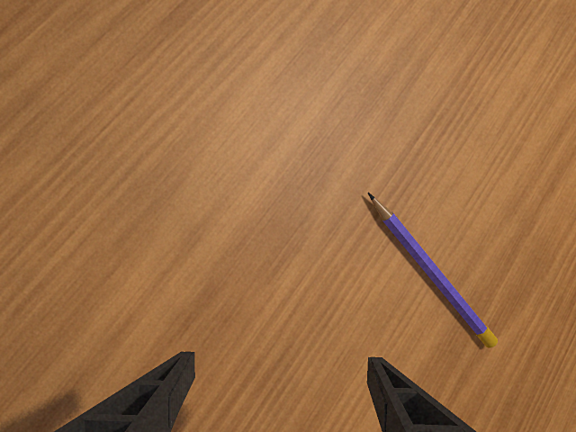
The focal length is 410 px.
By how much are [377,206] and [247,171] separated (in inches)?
3.57

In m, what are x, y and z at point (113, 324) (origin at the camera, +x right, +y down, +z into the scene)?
(-0.095, 0.059, 0.224)

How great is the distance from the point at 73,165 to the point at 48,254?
0.160 feet

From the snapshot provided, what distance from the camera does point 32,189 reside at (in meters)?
0.215

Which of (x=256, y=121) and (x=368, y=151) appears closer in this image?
(x=256, y=121)

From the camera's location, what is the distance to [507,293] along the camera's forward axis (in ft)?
1.044

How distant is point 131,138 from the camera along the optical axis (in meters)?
0.232

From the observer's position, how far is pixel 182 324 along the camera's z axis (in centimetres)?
23.6

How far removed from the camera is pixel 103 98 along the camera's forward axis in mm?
229

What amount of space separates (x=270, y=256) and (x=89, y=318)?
0.106 m

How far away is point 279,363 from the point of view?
25.4cm

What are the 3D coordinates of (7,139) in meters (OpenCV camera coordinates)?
(-0.144, -0.040, 0.212)

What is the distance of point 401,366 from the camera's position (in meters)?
0.283

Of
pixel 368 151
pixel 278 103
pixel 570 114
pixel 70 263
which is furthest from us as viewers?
pixel 570 114

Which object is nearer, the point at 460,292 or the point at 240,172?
the point at 240,172

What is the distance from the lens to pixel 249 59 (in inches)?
10.19
